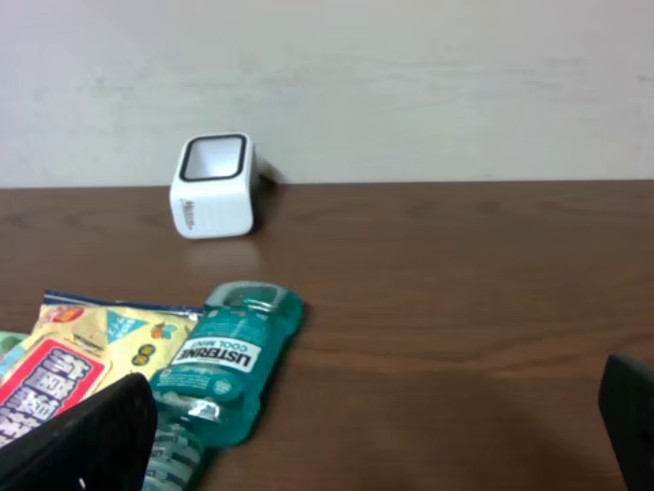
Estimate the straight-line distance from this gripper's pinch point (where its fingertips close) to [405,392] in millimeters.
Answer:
224

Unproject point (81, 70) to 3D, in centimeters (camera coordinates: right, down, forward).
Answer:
(-31.9, -22.9, 60.2)

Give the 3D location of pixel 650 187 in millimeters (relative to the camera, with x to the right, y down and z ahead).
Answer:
(412, -74, 525)

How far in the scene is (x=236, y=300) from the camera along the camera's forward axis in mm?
344

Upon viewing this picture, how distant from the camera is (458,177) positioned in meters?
0.584

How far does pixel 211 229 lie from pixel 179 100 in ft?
0.672

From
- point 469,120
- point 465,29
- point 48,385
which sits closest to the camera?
point 48,385

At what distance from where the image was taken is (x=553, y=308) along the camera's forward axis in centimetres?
35.6

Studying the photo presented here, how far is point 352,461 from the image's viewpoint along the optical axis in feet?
0.865

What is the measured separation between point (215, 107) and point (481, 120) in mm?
344

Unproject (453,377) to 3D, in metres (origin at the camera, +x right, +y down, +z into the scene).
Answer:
(0.090, 0.094, 0.309)

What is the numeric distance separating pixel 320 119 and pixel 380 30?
0.131 meters

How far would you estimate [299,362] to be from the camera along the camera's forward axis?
34.0 centimetres

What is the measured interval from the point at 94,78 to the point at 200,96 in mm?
143

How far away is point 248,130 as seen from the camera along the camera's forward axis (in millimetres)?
603

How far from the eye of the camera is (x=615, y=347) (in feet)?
1.027

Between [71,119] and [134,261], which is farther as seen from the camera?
[71,119]

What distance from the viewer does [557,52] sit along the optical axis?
19.02 inches

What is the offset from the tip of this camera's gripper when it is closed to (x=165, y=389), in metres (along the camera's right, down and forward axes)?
(-0.103, 0.051, 0.177)

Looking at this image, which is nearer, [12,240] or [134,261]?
[134,261]

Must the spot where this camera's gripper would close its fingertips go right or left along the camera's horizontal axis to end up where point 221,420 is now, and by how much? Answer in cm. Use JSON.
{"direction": "left", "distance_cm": 7.0}

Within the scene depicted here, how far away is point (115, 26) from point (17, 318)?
1.191ft

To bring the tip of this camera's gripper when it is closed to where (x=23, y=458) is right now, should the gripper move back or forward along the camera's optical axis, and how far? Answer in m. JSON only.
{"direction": "back", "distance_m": 0.028}

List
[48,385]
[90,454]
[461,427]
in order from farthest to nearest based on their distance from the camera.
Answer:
[48,385] > [461,427] > [90,454]

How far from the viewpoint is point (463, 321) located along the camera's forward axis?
357 millimetres

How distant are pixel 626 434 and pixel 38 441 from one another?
0.339 ft

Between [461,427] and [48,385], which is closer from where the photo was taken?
[461,427]
